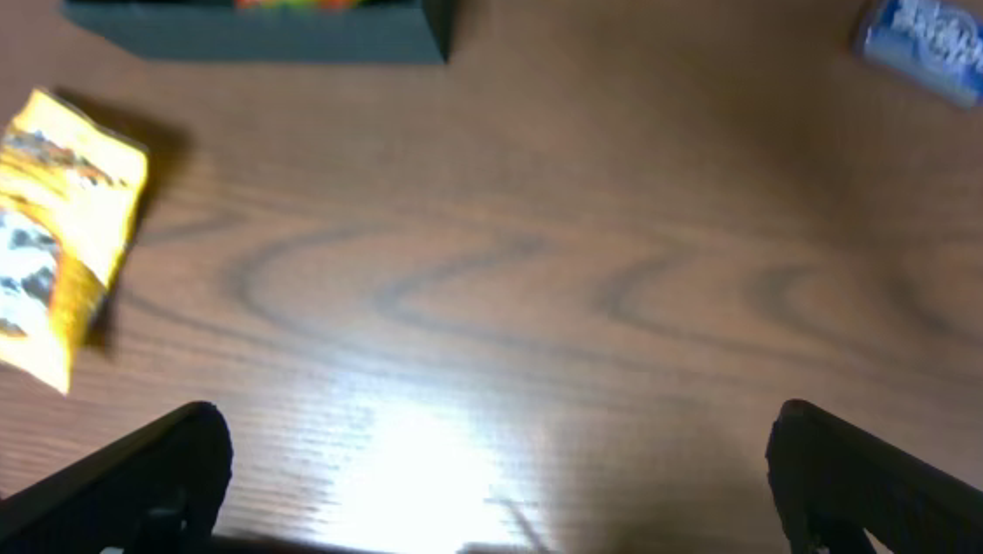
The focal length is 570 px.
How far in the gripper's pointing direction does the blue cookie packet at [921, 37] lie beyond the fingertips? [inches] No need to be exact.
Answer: 10 in.
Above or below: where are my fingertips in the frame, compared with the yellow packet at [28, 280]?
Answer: Below.
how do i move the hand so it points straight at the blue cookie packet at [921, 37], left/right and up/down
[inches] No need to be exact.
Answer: Right by 10 in; up by 2 in.
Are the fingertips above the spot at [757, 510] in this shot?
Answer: Yes.
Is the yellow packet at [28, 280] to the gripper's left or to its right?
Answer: Left.
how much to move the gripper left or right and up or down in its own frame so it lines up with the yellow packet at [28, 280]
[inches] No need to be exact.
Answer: Left by 11 in; down by 4 in.
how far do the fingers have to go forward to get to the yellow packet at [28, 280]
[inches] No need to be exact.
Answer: 9 in.
